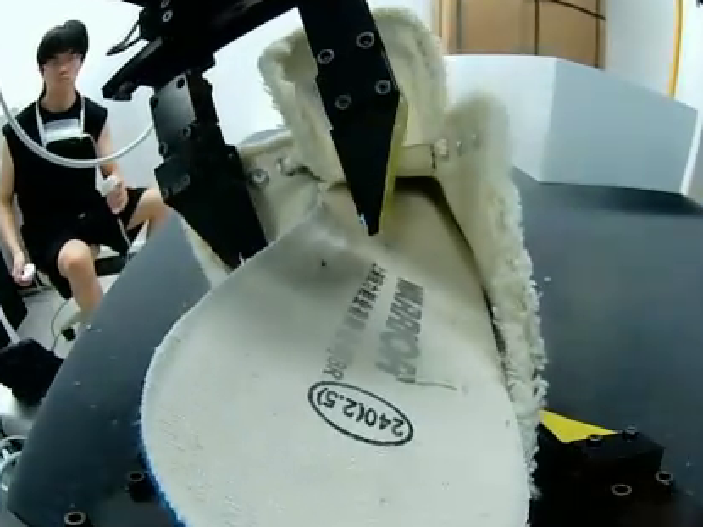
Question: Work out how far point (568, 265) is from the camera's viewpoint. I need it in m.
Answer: 0.202m

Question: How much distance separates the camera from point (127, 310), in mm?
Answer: 182mm

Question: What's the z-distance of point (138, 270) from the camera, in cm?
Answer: 22.3cm

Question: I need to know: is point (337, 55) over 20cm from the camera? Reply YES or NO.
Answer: NO

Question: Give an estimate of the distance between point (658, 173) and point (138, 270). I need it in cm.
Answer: 59.7cm

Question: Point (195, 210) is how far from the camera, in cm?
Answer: 11.4cm

